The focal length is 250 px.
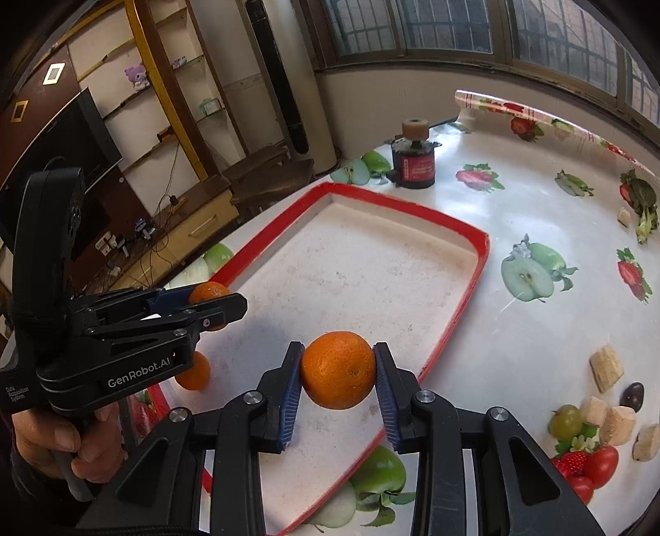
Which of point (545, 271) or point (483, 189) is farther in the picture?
point (483, 189)

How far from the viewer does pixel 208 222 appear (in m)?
1.54

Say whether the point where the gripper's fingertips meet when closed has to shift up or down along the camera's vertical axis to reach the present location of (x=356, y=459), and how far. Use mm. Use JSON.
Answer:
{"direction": "down", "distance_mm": 81}

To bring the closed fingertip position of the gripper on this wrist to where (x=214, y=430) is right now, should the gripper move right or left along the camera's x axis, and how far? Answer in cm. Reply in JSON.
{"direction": "left", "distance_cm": 3.8}

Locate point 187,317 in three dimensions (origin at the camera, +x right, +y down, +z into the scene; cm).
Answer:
(-8.3, 1.9, 12.3)

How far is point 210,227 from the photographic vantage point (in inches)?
61.56

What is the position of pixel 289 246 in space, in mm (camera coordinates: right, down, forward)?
(-53, -42, 280)

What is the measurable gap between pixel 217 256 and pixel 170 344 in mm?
210

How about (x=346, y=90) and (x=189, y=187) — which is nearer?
(x=346, y=90)

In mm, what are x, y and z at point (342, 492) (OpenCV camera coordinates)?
(4, 139, 127)

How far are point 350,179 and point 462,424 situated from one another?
1.083 feet

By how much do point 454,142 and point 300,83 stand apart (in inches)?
62.01

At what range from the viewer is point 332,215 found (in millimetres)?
296

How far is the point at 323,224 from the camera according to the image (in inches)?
11.43

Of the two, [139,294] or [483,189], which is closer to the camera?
[139,294]

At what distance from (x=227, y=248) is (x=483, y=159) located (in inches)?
16.19

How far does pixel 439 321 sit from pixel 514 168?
321mm

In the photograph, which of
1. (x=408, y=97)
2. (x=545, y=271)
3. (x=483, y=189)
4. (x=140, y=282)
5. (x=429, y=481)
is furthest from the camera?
(x=140, y=282)

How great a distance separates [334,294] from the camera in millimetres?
227

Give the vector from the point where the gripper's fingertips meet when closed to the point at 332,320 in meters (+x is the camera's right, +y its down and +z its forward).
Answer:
(-0.004, -0.006, 0.082)

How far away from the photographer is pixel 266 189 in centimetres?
101.7

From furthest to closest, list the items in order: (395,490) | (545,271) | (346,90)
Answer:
(346,90) > (545,271) > (395,490)

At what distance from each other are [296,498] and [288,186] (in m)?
1.04

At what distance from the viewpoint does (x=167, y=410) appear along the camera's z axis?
166mm

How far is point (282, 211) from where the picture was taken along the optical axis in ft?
0.99

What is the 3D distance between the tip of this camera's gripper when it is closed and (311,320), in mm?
89

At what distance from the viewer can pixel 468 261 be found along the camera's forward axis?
21.7cm
